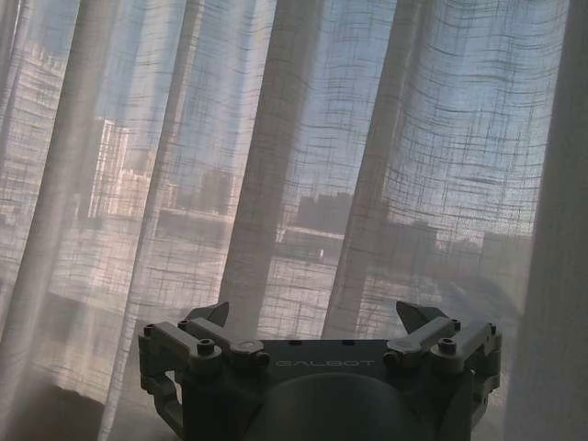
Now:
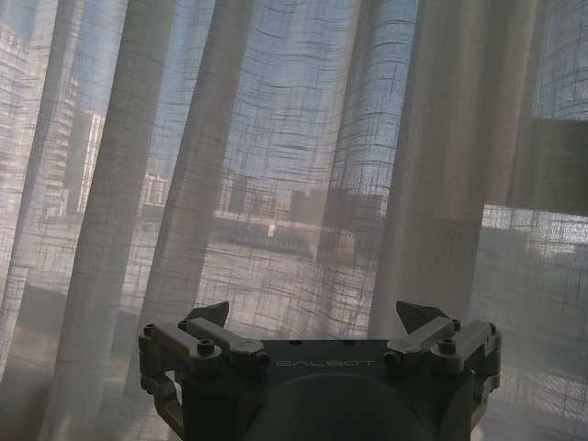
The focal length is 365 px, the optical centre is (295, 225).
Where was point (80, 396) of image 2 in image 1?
out of view
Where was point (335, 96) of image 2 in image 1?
[533, 123]
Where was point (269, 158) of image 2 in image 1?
[449, 192]
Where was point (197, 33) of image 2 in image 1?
[344, 49]
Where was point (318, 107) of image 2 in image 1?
[508, 135]
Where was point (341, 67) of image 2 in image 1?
[539, 91]
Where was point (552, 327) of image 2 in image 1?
out of view
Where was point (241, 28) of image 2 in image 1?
[419, 46]
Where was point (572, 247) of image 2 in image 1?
out of view
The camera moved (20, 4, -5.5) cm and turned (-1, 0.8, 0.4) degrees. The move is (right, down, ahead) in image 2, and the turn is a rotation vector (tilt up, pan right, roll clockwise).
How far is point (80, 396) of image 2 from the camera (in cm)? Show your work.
In image 1: out of view, so can't triangulate
Depth ≈ 48.1 cm
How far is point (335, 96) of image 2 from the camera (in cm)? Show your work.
In image 1: (533, 123)
Lens distortion: small
Corrected for the turn = (533, 123) rotated by (1, -0.8, -0.4) degrees = (526, 115)
Disparity in x = 526 - 335 = 191 px
Pixels from centre = 526 - 295 = 231 px
Depth = (focal length · move right - pixels from centre · move ahead) / disparity = (365 · 20 - 231 · (-5.5)) / 191 = (7300 - (-1270.5)) / 191 = 8570.5 / 191 = 44.9 cm
